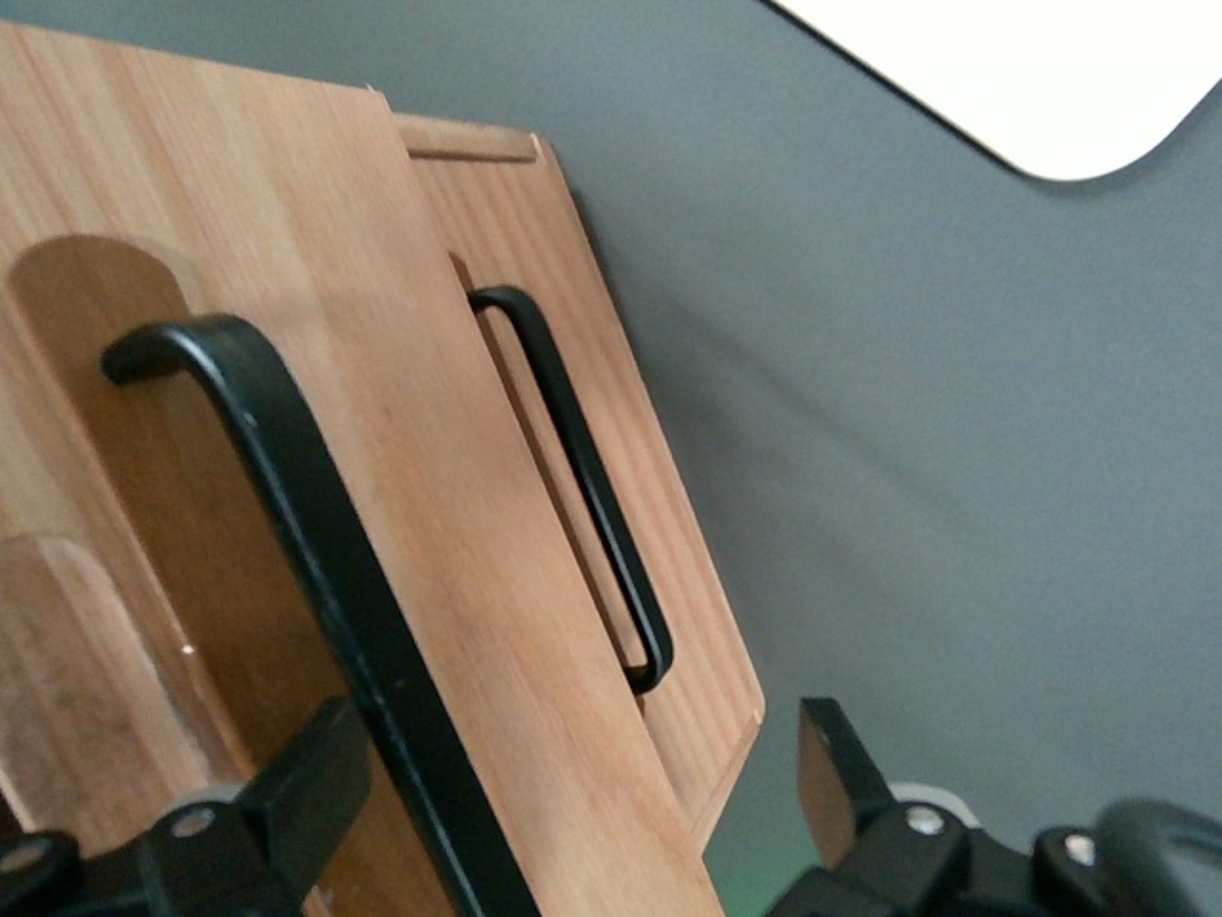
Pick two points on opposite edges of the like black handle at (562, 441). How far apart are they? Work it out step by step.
Actual span ≈ 15.6 cm
Opposite edges: (497, 286), (662, 679)
Span in pixels = sqrt((662 - 497)^2 + (679 - 286)^2) = 426 px
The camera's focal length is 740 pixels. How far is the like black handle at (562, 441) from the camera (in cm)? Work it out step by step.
Distance from the camera = focal length * actual span / span in pixels = 740 * 15.6 / 426 = 27.1 cm
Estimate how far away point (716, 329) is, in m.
0.370
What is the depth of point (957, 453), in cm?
33.7
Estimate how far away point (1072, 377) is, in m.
0.306
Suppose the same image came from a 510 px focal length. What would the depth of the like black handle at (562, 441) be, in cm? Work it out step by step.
Distance from the camera = focal length * actual span / span in pixels = 510 * 15.6 / 426 = 18.7 cm
